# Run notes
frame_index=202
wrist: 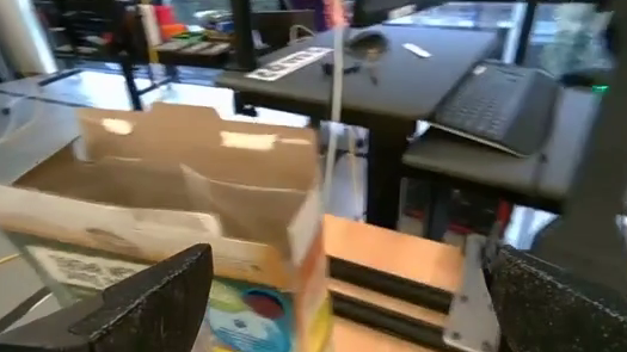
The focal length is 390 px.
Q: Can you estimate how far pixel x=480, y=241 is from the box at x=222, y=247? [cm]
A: 44.3 centimeters
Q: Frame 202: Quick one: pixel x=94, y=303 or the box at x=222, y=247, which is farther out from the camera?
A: The box at x=222, y=247
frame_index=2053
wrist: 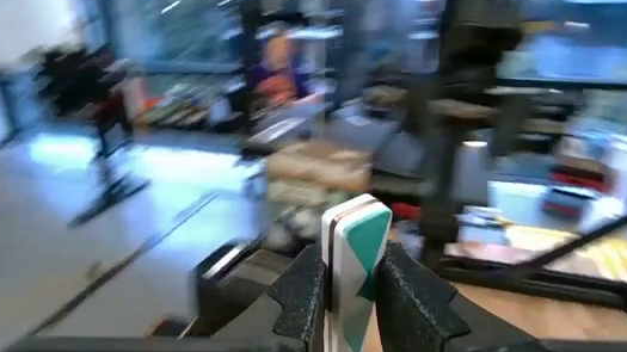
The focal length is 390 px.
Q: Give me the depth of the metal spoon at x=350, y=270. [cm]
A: 9.0 centimeters
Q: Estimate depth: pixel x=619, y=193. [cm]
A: 238.4 centimeters
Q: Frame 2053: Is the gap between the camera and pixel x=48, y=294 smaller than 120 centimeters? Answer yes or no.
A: No
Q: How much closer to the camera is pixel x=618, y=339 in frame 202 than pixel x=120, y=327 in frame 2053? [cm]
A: 168.4 centimeters
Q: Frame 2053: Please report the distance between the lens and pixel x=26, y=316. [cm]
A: 179.6 centimeters
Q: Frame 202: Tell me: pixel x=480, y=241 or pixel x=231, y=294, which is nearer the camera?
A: Pixel x=231, y=294
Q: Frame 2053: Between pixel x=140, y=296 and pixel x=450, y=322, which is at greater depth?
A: Pixel x=140, y=296
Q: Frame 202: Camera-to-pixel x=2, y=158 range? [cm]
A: 262.2 centimeters
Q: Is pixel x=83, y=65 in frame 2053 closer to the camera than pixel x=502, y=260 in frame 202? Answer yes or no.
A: No
